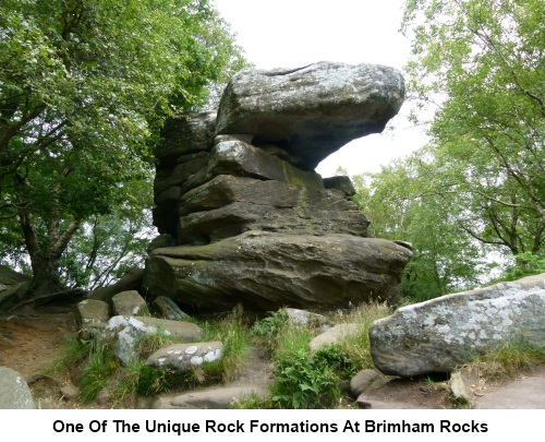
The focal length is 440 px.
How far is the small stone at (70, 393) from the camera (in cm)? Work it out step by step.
Endpoints: (60, 392), (78, 392)
True size ≈ 29.9 cm
Apparent size = 78 - 60 = 18 px
Depth = focal length · true size / apparent size = 440 · 29.9 / 18 = 730.9 cm
